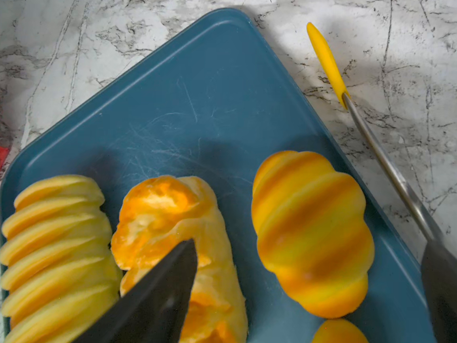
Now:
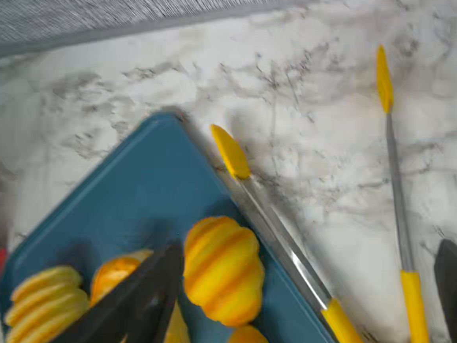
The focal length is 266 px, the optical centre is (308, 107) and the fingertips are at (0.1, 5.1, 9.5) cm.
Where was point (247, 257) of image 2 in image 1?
[350, 219]
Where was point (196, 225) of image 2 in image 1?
[274, 158]
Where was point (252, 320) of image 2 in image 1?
[351, 313]
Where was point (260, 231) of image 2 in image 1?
[367, 184]
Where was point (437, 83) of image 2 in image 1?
out of view
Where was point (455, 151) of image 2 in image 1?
out of view
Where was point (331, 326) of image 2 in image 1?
out of view
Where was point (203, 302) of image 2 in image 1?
[280, 274]
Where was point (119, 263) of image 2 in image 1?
[162, 186]
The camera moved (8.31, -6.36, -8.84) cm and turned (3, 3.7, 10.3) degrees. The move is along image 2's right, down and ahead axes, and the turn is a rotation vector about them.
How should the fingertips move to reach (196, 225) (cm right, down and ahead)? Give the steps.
Match in image 1: (274, 158)
Lens distortion: small
With the camera's turn undone = (274, 158) rotated by (-3, -3.7, -10.3) degrees = (267, 180)
Disparity in x = 267 - 196 = 71 px
Pixels from centre = 267 - 308 = -41 px
Depth = (focal length × move right - pixels from centre × move ahead) / disparity = (266 × 8.31 - (-41) × (-8.84)) / 71 = (2210.46 - 362.44) / 71 = 1848.02 / 71 = 26.0 cm
Right of the camera ≈ -11.0 cm
Down from the camera ≈ 10.8 cm
Offset = (right, down, depth) - fingertips = (-11.0, 10.8, 26.0) - (0.1, 5.1, 9.5) = (-11.1, 5.7, 16.5) cm
Between the fingers? no
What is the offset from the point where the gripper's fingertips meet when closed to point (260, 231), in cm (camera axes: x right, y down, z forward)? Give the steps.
Match in image 1: (367, 184)
Lens distortion: small
With the camera's turn undone = (367, 184) rotated by (-3, -3.7, -10.3) degrees = (364, 188)
Disparity in x = 364 - 260 = 104 px
Pixels from centre = 364 - 308 = 56 px
Depth = (focal length × move right - pixels from centre × move ahead) / disparity = (266 × 8.31 - 56 × (-8.84)) / 104 = (2210.46 - (-495.04)) / 104 = 2705.5 / 104 = 26.0 cm
Right of the camera ≈ -4.7 cm
Down from the camera ≈ 11.3 cm
Offset = (right, down, depth) - fingertips = (-4.7, 11.3, 26.0) - (0.1, 5.1, 9.5) = (-4.8, 6.2, 16.5) cm
Between the fingers? no
